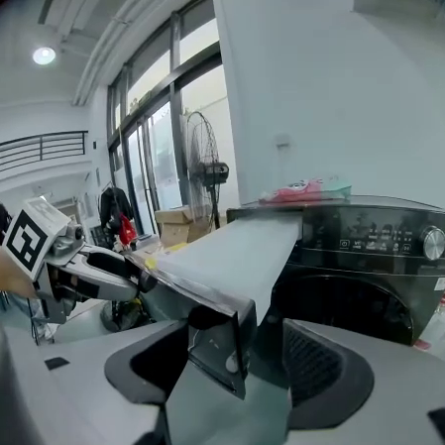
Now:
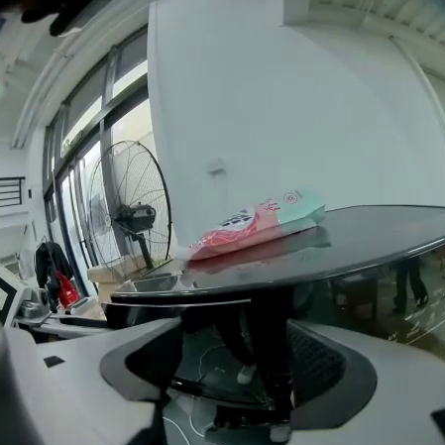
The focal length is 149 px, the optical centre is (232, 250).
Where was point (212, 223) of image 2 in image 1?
[272, 187]
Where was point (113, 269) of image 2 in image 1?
[181, 212]
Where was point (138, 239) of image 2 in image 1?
[210, 190]
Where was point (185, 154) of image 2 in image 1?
[257, 125]
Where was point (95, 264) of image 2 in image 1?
[157, 209]
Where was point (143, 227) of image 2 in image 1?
[214, 181]
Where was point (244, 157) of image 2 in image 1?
[308, 135]
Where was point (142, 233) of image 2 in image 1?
[213, 186]
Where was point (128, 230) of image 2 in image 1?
[200, 183]
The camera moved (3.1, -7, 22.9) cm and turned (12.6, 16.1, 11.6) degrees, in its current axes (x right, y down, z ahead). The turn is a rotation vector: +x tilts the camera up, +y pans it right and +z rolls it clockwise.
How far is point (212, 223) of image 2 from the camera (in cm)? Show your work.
Same point in image 1: (272, 187)
Lens distortion: small
Corrected for the turn = (272, 187) rotated by (-12.6, -16.1, -11.6) degrees = (219, 222)
Parallax in x = 219 - 212 = 7 px, too small to triangulate
Depth by eye ~ 88.9 cm
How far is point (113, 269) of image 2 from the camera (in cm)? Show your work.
Same point in image 1: (181, 212)
Lens distortion: too large to triangulate
Depth by eye ~ 90.8 cm
